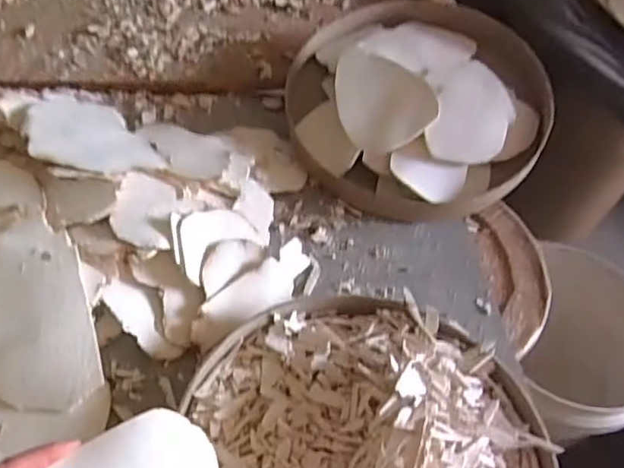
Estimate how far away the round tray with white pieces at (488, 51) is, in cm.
68.4
